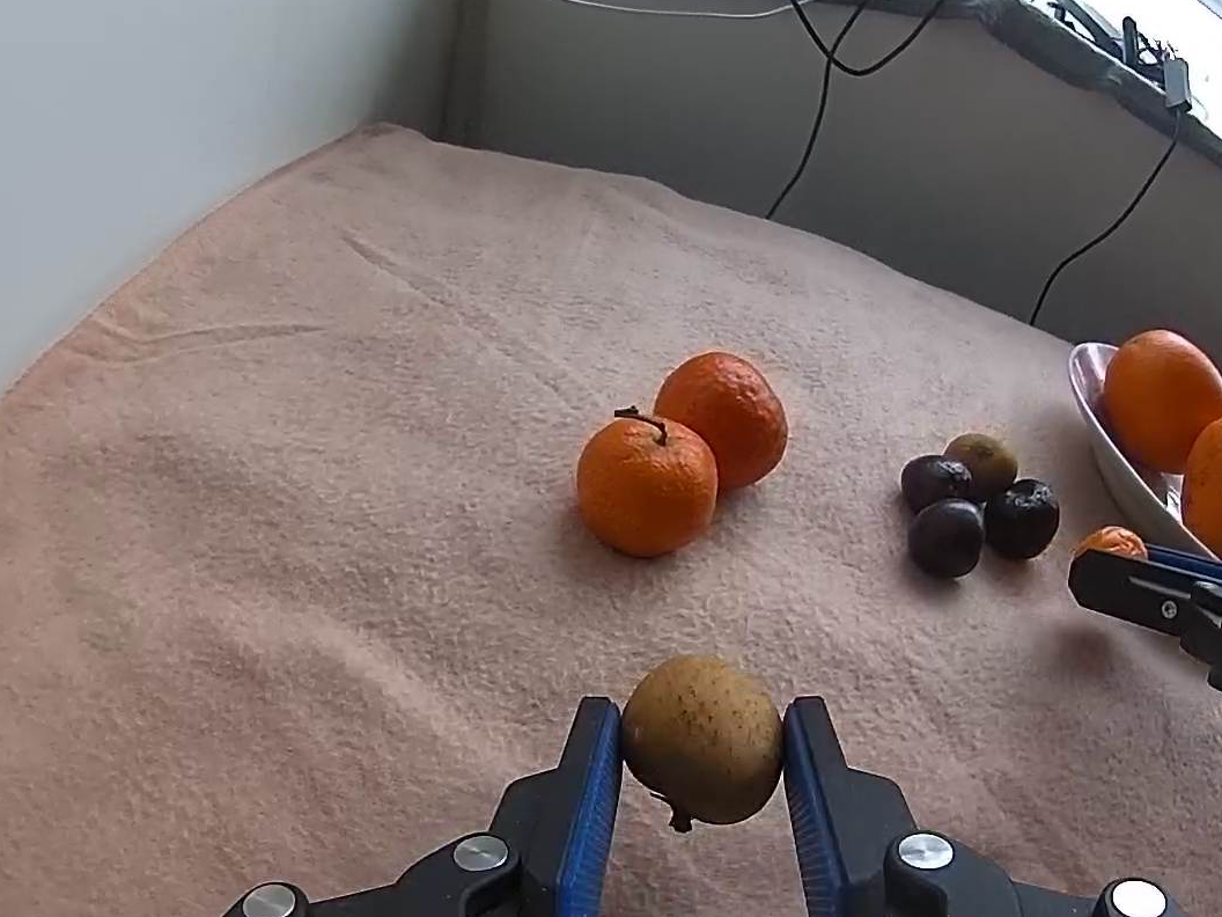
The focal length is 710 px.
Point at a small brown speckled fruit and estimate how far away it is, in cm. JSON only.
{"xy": [702, 739], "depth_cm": 10.9}
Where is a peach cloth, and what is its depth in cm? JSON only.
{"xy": [255, 577], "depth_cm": 14.6}
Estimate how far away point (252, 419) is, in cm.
17.5
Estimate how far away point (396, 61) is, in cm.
34.2
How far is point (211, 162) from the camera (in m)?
0.212
